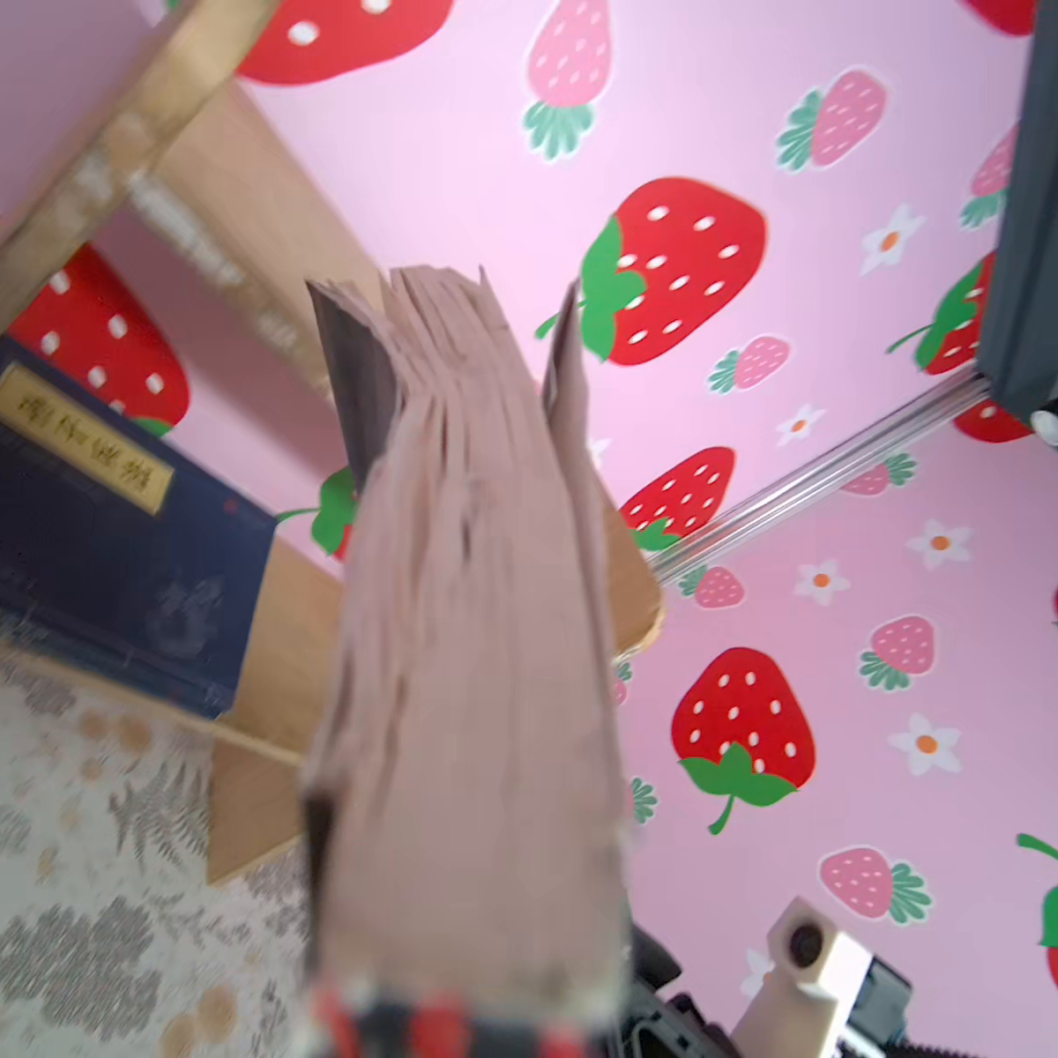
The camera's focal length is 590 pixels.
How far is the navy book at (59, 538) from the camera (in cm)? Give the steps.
True span ≈ 12.9 cm
Edges: (17, 645), (110, 410)
Span in pixels = √((110 - 17)² + (645 - 410)²) = 253 px
Distance = focal length × true span / span in pixels = 590 × 12.9 / 253 = 30.1 cm
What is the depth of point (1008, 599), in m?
0.667
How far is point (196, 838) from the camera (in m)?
0.571
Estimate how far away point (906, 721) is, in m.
0.674
